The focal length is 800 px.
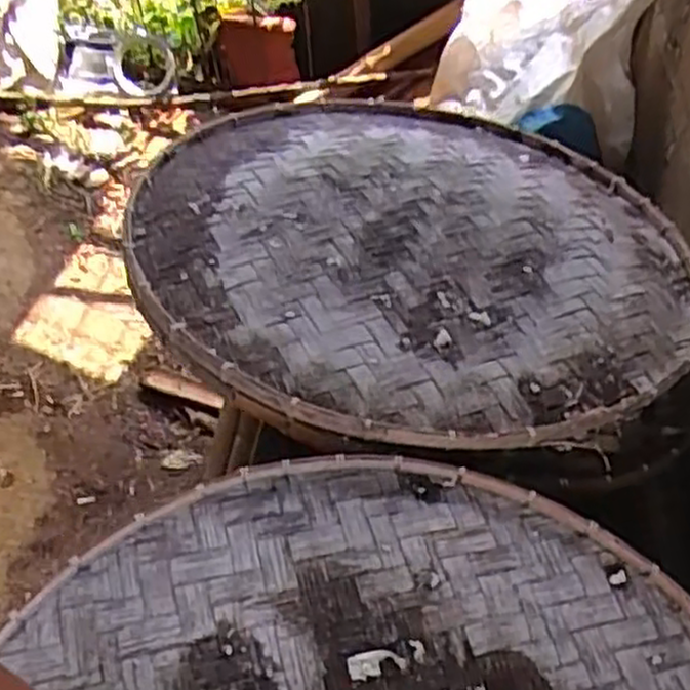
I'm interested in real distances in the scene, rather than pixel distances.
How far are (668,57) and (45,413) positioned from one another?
125.6 centimetres

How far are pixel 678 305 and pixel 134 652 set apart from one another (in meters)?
0.718

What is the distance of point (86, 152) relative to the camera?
180.8 cm

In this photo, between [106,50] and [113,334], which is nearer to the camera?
[113,334]

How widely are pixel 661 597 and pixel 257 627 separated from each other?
363 millimetres

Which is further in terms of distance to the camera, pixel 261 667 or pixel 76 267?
pixel 76 267

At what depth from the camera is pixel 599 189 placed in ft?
3.766

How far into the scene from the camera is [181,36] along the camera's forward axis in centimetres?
191.2

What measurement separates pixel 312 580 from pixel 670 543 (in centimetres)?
51.5

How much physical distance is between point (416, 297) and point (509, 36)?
80.3 centimetres

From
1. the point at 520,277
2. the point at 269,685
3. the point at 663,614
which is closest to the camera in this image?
the point at 269,685

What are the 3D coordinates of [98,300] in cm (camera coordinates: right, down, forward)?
(-50.3, -9.0, 162.7)

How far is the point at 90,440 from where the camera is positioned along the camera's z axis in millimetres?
1460

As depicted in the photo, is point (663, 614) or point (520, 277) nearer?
point (663, 614)

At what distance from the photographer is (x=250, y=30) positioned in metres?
1.872

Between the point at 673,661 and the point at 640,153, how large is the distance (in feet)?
3.072

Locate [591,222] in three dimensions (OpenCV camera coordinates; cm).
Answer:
(32.2, -15.9, 105.1)

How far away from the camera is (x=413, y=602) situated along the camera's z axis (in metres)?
0.682

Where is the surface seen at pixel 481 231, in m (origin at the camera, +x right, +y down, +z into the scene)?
(0.167, -0.139, 0.986)

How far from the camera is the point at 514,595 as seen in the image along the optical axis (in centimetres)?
69.5

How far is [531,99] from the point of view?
1318 mm

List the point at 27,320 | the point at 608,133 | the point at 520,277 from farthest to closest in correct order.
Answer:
the point at 27,320 > the point at 608,133 > the point at 520,277

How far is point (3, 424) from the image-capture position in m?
1.425
